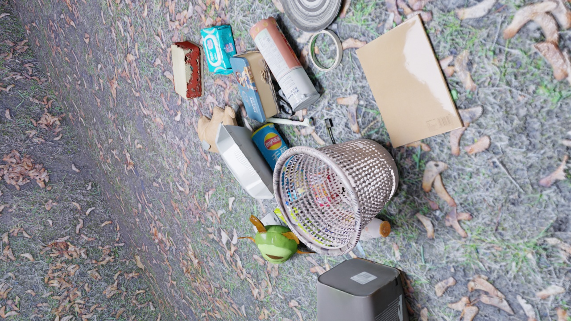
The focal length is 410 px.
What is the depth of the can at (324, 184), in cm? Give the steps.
Opposite edges: (326, 166), (326, 206)
Physical size across the view: about 9.6 cm
Apparent size = 206 - 166 = 40 px
Distance from the camera = focal length * physical size / apparent size = 410 * 9.6 / 40 = 98.4 cm
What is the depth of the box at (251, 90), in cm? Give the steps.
Opposite edges: (243, 52), (265, 121)
Physical size across the view: about 18.1 cm
Apparent size = sqrt((265 - 243)^2 + (121 - 52)^2) = 72 px
Distance from the camera = focal length * physical size / apparent size = 410 * 18.1 / 72 = 103.1 cm
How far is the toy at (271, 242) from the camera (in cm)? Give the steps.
Opposite edges: (239, 237), (311, 252)
Physical size across the view: about 20.8 cm
Apparent size = sqrt((311 - 239)^2 + (252 - 237)^2) = 74 px
Distance from the camera = focal length * physical size / apparent size = 410 * 20.8 / 74 = 115.2 cm
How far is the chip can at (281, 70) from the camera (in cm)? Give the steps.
Opposite edges: (257, 21), (308, 107)
Physical size across the view: about 22.7 cm
Apparent size = sqrt((308 - 257)^2 + (107 - 21)^2) = 100 px
Distance from the camera = focal length * physical size / apparent size = 410 * 22.7 / 100 = 93.1 cm
